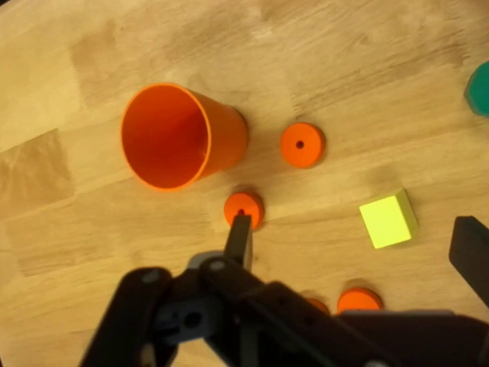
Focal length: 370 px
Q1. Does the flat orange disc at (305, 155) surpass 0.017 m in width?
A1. Yes

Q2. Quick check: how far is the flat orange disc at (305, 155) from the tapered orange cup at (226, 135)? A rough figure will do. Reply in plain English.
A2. distance from the flat orange disc at (305, 155) to the tapered orange cup at (226, 135) is roughly 0.07 m

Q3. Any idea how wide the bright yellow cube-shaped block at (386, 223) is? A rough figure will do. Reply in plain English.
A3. The real width of the bright yellow cube-shaped block at (386, 223) is roughly 0.04 m.

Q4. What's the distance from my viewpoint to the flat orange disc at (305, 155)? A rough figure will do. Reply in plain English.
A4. The flat orange disc at (305, 155) sits 0.31 m from the camera.

